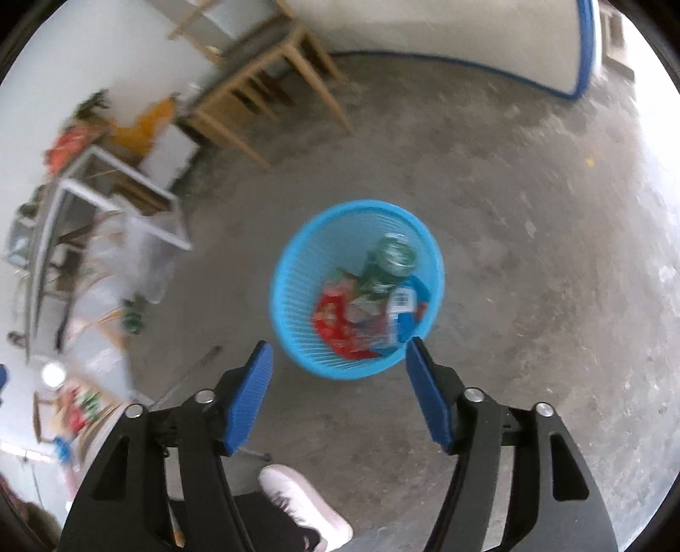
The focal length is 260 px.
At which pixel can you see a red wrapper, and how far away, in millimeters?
(334,316), 434 millimeters

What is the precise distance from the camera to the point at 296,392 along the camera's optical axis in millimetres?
547

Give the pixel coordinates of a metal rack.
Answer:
[106,204]

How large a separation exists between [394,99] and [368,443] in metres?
0.964

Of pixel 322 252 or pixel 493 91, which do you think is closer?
pixel 322 252

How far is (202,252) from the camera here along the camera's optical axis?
0.946 m

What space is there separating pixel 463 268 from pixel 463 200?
0.512ft

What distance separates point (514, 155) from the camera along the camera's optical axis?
454mm

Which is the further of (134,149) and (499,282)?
(134,149)

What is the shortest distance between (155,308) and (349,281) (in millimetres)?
1090

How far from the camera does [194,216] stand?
1.116 metres

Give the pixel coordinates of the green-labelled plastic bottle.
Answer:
(389,261)

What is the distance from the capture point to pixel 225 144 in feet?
4.017

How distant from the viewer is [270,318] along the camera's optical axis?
0.656 meters

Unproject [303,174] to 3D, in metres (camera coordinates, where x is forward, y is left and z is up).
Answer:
(0.780, 0.107, 0.336)

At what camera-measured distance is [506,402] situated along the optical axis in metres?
0.342

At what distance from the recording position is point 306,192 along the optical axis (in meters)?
0.741

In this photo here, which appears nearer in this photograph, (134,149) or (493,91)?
(493,91)

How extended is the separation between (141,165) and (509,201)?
1851mm

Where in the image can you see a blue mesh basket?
(293, 255)

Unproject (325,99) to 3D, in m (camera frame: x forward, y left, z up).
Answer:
(0.614, 0.032, 0.512)

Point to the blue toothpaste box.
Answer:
(404, 310)
